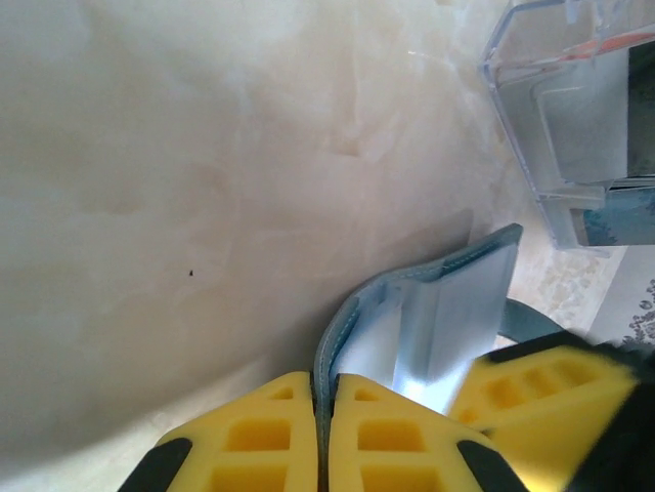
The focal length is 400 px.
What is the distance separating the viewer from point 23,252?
60 mm

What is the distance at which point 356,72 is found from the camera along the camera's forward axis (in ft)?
0.307

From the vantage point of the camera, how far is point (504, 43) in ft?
0.438

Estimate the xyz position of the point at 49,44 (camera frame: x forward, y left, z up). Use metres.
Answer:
(0.054, 0.037, 0.028)

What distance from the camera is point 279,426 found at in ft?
0.233

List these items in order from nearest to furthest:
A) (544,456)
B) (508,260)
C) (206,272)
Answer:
(206,272) → (544,456) → (508,260)

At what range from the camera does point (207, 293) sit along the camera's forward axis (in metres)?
0.086

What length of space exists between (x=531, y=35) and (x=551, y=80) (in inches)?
0.68

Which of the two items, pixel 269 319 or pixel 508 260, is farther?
pixel 508 260

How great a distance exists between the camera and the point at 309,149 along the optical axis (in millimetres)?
92

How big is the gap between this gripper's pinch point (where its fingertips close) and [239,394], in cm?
2.5

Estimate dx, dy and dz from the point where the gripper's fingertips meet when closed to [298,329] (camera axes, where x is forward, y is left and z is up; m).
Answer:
(0.018, 0.007, 0.012)

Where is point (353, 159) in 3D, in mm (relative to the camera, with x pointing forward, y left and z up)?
(104, -8, 23)

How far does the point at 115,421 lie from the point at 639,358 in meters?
0.151

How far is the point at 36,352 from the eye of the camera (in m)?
0.066

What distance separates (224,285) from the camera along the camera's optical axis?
0.292ft

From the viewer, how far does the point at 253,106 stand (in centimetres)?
7.8

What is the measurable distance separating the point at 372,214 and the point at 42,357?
84 mm

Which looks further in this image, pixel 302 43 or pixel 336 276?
pixel 336 276

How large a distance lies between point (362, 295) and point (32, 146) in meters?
0.089

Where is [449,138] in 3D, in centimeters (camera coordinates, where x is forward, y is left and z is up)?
(13.2, -4.3, 3.6)

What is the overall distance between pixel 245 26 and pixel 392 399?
0.074 metres

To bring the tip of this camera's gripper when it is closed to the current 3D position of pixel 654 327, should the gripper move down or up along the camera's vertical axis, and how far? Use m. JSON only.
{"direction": "down", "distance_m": 0.081}

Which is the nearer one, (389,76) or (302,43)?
(302,43)

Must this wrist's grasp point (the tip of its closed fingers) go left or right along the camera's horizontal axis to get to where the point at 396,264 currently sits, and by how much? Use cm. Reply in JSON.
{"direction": "right", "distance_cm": 2.5}

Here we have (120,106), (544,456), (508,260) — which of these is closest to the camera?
(120,106)
